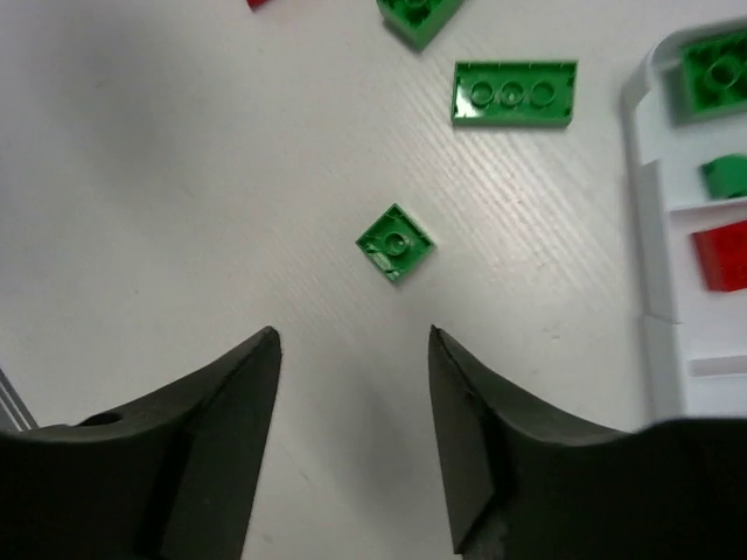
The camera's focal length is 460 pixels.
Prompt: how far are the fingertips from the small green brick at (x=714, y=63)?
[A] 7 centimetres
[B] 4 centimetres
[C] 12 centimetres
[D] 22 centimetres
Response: D

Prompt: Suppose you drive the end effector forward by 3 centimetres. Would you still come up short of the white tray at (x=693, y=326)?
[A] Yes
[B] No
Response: A

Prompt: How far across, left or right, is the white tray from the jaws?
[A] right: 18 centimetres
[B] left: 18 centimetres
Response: A

